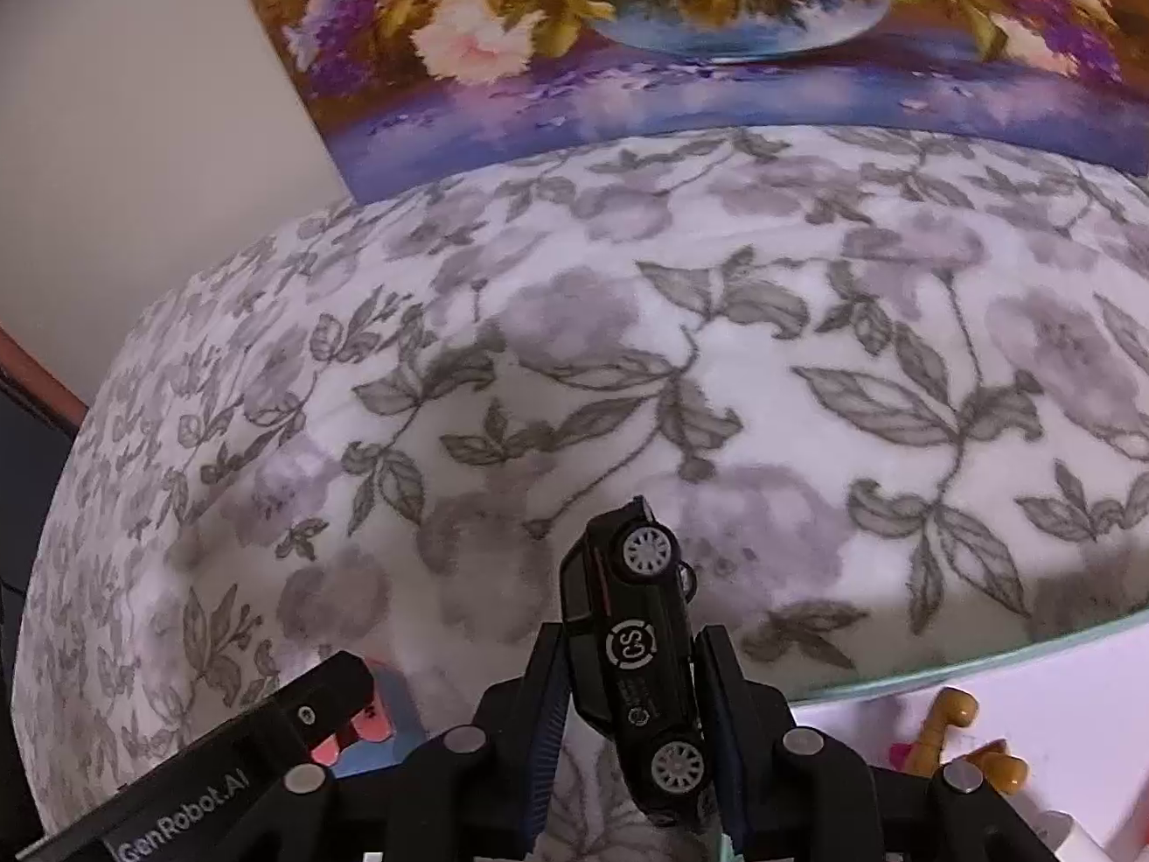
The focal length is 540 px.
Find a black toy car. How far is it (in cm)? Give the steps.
Position in the image: (623, 582)
Opposite edges: (572, 669), (689, 661)
Span in pixels = √((689 − 572)² + (669 − 661)²) = 117 px
Real span ≈ 2.3 cm
Distance = focal length × real span ÷ span in pixels = 540 × 2.3 ÷ 117 = 10.6 cm
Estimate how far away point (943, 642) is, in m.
0.136
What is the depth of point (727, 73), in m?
0.236
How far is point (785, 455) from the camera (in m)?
0.174
